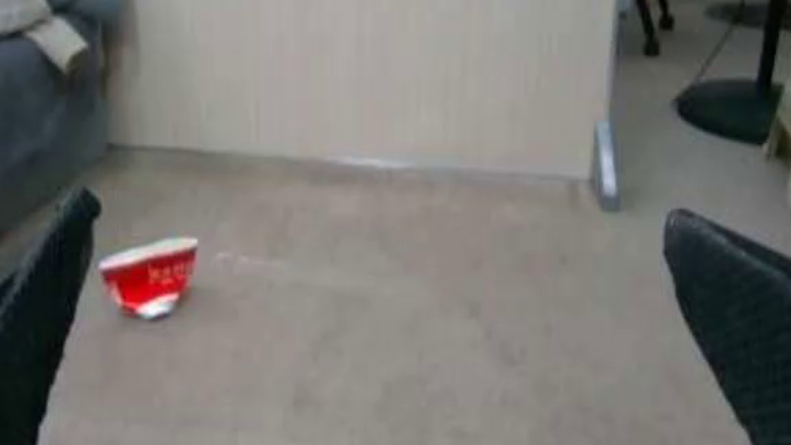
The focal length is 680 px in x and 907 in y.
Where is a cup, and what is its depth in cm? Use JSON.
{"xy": [148, 275], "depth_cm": 107.6}
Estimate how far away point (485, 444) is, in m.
0.832
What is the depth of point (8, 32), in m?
1.322
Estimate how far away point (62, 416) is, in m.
0.905
